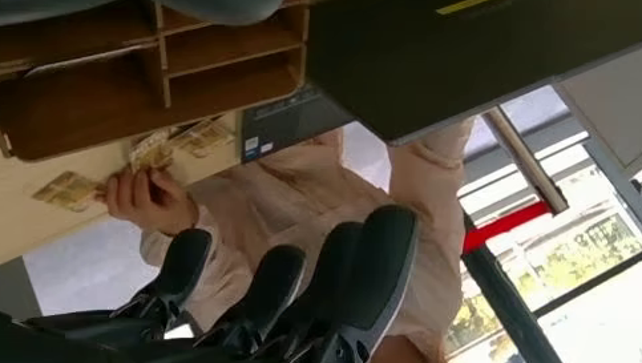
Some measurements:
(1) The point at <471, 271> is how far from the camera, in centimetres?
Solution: 403.7 cm
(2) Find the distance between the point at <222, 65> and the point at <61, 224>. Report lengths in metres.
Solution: 0.379 m
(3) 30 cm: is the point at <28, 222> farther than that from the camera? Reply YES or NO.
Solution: YES
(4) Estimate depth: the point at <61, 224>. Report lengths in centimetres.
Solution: 65.8 cm
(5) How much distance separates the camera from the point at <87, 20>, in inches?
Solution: 12.6 in
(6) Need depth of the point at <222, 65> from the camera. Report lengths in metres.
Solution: 0.395 m
